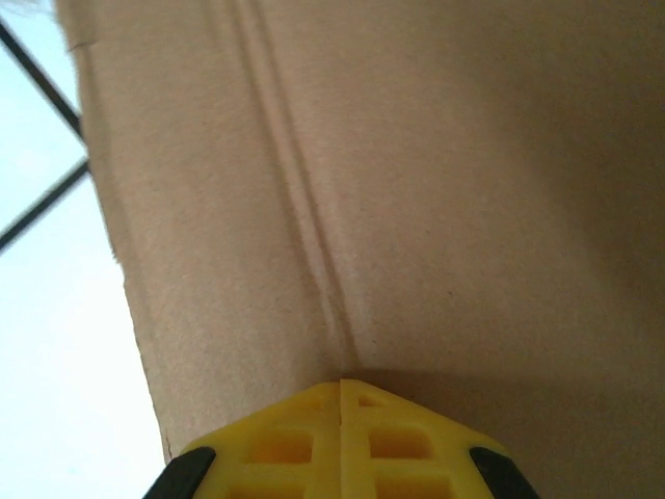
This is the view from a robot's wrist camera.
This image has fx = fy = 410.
- please estimate depth for the point at (x=55, y=466)
Use mm. Return JSON.
- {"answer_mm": 101}
- Report the depth value at the point at (x=442, y=181). Use mm. Return JSON.
- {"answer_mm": 96}
- Roughly how far is the point at (x=55, y=466) from the point at (x=242, y=457) in the actual scene in mm? Return JSON.
- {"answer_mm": 71}
- What is the distance between the camera and the point at (x=242, y=457) in mm? Return JSON.
- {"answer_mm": 62}
- Work out how far the point at (x=442, y=181) is from the point at (x=329, y=90). Use mm. Return JSON.
- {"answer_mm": 34}
- If you stretched a string from the point at (x=281, y=442) straight to the point at (x=22, y=53), how long would it be in mm? Return JSON.
- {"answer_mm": 114}
- Could you estimate how far the point at (x=329, y=90) is from the camera in mm? Return JSON.
- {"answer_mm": 98}
